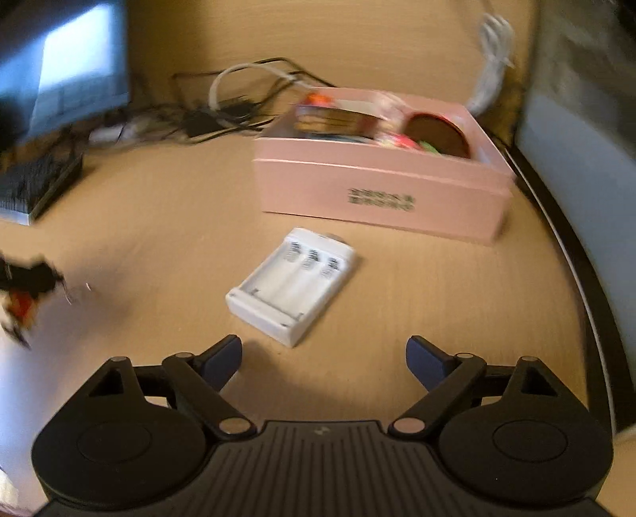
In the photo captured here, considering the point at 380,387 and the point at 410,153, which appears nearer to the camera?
the point at 380,387

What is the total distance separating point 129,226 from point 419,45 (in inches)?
17.09

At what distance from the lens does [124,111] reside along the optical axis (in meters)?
0.43

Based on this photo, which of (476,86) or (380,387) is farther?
(476,86)

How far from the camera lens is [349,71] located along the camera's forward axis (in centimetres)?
36.6

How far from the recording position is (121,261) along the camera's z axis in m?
0.22

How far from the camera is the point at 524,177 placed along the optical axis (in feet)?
0.91

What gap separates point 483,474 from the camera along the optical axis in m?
0.04

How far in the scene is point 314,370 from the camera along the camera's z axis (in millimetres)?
159

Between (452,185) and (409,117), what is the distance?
0.406ft

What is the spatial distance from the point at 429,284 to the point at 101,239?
314 millimetres

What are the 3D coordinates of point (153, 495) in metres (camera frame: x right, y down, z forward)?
(-0.029, 0.037, 0.032)

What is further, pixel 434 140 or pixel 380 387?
pixel 434 140

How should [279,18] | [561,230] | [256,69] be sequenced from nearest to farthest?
[561,230] < [279,18] < [256,69]

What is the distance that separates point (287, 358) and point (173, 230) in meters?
0.17

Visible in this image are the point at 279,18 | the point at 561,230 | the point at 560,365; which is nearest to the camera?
the point at 560,365

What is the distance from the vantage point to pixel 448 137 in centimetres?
24.5

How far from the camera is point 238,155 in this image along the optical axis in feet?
1.13

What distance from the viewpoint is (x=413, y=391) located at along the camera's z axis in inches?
5.79

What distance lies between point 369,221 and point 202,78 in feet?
1.38

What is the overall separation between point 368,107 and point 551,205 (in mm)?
246

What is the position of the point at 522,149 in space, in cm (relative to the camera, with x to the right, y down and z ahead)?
(24.4, -15.1, 28.5)

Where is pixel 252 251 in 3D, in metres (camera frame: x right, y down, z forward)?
(-0.056, -0.015, 0.224)
